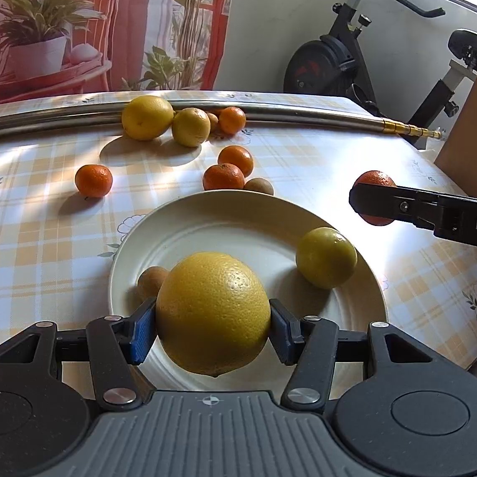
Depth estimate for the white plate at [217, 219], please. 25.6 cm
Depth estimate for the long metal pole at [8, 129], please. 31.3 cm
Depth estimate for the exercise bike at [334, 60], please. 106.9 cm
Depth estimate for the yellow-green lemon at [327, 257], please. 20.8 cm
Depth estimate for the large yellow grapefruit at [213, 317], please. 11.2 cm
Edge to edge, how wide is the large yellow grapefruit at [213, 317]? 4.6 cm
